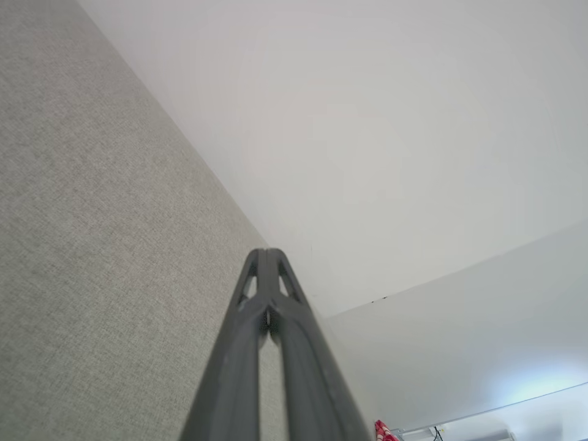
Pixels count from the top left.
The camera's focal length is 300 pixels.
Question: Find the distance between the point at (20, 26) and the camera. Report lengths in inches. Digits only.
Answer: 8.6

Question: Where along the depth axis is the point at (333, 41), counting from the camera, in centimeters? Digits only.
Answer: 50.1

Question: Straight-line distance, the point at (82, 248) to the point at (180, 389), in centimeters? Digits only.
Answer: 12.2

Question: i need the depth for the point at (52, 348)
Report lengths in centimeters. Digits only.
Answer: 14.8

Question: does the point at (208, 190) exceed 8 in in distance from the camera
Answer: yes

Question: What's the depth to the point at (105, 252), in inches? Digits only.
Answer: 7.8

